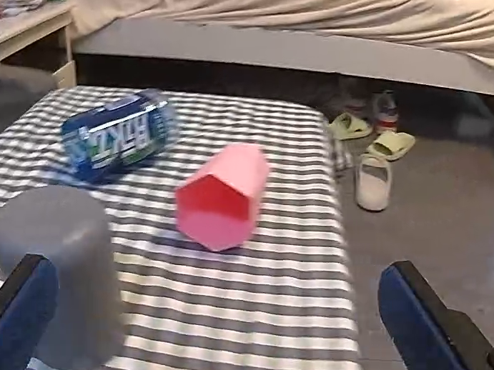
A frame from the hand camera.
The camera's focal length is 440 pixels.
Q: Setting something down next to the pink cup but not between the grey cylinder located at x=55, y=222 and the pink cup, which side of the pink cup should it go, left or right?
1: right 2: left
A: 1
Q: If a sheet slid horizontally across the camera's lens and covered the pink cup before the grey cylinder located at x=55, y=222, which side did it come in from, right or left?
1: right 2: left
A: 1
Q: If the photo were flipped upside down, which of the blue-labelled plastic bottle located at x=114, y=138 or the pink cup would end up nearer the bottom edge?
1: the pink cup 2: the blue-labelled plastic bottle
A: 2
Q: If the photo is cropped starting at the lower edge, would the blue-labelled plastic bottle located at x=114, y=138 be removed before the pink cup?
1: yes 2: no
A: 2
